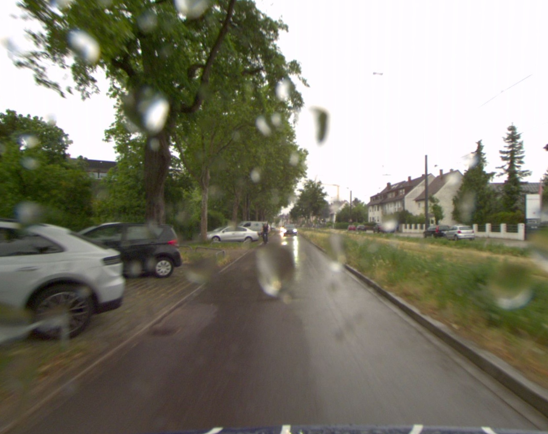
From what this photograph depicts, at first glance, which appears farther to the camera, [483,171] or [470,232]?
[483,171]

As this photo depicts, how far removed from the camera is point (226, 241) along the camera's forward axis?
97.2 ft

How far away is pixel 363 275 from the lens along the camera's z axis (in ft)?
36.3

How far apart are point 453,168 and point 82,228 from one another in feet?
222

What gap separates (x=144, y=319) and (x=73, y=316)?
1920mm

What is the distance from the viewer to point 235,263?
1691cm

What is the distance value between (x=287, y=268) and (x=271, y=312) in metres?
7.13

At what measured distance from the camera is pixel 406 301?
7.25 metres

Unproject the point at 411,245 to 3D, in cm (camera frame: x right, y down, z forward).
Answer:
(995, 206, 2781)

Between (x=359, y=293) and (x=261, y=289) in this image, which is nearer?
(x=359, y=293)

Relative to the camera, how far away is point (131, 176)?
2754 centimetres

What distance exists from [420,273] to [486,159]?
3991 centimetres

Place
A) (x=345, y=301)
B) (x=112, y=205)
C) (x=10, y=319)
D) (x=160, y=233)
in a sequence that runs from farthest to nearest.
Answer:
(x=112, y=205) → (x=160, y=233) → (x=345, y=301) → (x=10, y=319)

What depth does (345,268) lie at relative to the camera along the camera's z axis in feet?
44.6

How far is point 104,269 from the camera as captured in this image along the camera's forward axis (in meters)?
5.88

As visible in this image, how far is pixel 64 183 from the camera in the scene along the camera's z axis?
656 inches

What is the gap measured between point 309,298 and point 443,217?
52589mm

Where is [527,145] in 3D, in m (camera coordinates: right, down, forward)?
(25.62, -7.17, 38.73)

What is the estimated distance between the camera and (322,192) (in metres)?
42.2

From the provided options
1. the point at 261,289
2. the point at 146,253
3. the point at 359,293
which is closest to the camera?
the point at 359,293

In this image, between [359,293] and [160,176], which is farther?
[160,176]

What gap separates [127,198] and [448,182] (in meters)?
56.8

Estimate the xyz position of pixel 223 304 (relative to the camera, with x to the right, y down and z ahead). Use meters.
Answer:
(-1.10, 1.91, 8.52)
